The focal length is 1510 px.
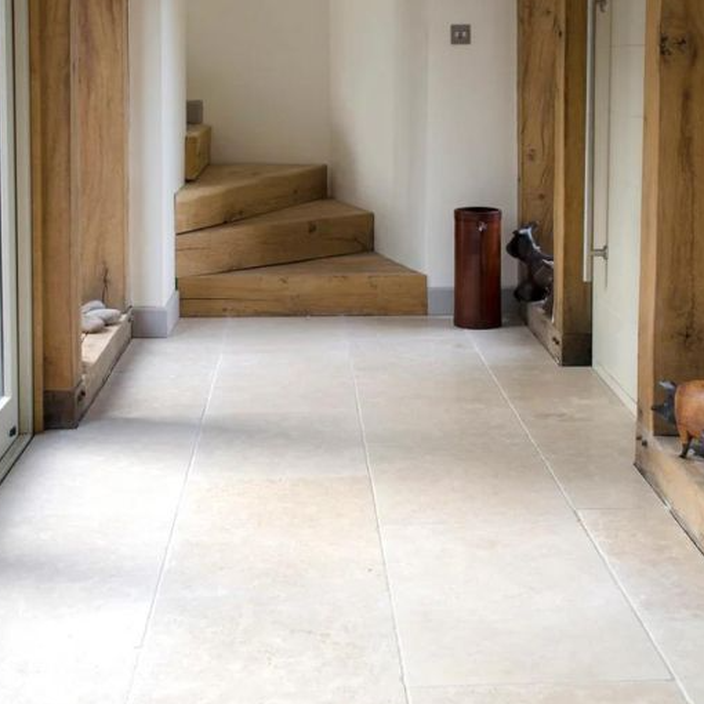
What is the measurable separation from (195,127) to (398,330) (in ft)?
7.66

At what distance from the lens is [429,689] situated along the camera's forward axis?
2.95 meters

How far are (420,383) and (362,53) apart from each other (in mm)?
3199

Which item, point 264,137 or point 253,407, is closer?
point 253,407

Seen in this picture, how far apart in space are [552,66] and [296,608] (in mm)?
4240

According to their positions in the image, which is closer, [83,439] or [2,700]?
[2,700]

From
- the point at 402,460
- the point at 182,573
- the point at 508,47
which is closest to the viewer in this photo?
the point at 182,573

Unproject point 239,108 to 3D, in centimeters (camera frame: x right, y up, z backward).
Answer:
(-69, 150, -923)

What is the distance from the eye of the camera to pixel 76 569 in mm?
3671

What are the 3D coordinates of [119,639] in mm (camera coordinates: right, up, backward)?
(-496, -614, -3214)

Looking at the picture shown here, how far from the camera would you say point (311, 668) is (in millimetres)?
3058

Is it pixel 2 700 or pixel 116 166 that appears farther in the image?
pixel 116 166

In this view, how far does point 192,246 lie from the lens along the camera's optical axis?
7.33m

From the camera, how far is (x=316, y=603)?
3.44 metres

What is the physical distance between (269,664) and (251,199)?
5175mm

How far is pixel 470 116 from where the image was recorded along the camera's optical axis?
282 inches

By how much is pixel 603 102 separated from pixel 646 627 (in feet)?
9.60

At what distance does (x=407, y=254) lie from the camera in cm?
755

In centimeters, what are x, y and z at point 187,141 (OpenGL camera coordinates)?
(-88, 112, -798)

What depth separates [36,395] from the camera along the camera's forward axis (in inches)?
197

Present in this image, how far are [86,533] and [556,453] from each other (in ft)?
5.13

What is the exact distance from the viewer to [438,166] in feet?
23.6

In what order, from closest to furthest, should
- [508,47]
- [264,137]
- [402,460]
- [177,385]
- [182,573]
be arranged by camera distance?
[182,573], [402,460], [177,385], [508,47], [264,137]
